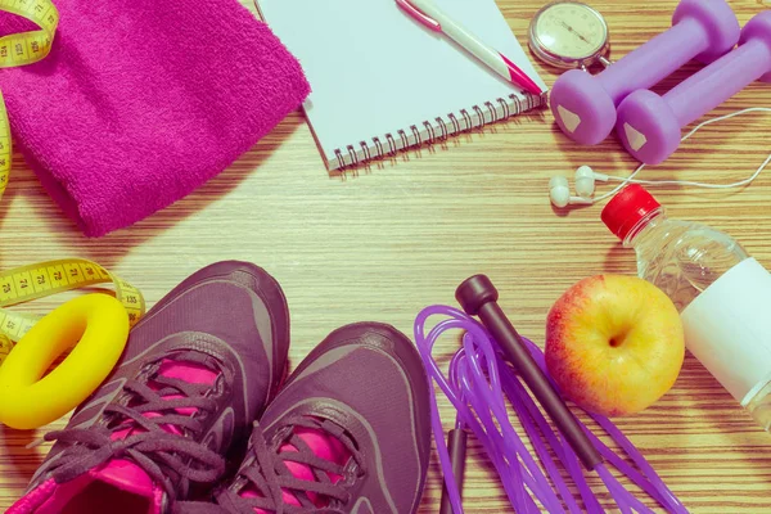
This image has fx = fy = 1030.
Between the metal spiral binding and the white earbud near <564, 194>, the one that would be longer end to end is the metal spiral binding.
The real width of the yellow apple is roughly 8 cm.
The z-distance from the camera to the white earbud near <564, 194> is 61 cm.
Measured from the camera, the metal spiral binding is 63 cm away.
